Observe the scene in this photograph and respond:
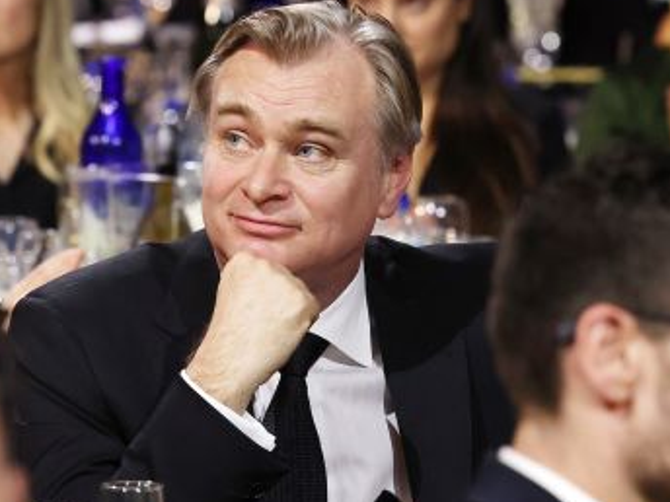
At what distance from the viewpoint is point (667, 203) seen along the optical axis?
363 centimetres

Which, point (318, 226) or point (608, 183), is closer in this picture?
point (608, 183)

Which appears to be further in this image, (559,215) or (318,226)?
(318,226)

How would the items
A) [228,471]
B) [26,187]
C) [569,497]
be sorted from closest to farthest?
[569,497] → [228,471] → [26,187]

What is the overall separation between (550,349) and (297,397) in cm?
235

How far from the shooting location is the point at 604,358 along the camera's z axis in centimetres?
351

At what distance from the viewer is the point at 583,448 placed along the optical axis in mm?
3493

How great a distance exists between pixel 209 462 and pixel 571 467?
74.7 inches

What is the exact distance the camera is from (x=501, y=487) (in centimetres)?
346

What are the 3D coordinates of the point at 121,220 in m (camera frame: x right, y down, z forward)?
(-0.43, -0.06, 8.26)

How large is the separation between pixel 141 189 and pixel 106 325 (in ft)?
7.97

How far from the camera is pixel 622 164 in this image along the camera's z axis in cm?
370

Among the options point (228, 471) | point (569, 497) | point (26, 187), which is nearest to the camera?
point (569, 497)

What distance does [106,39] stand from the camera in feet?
44.5

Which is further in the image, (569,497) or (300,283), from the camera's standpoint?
(300,283)

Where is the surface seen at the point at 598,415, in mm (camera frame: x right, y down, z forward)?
(223, 139, 3490)

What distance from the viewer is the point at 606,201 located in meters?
3.63

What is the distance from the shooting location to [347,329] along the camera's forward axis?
6.07 meters

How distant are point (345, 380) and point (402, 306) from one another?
0.56 ft

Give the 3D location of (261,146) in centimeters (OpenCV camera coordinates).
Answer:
(-11, -15, 603)

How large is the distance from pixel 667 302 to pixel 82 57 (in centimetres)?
988

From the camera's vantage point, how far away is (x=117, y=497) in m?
4.97

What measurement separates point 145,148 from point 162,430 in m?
3.93
